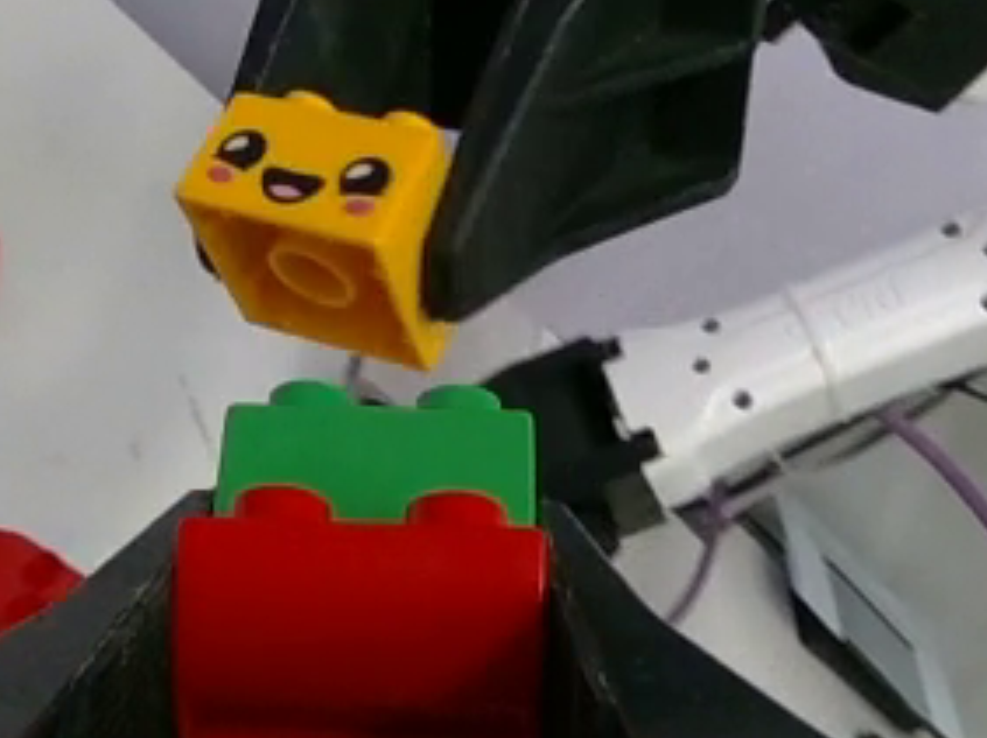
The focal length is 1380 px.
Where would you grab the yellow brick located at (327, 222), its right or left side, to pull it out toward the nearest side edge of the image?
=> left
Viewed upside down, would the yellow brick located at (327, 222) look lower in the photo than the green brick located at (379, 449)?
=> yes
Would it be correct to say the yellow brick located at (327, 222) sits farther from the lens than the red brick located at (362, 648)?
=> yes
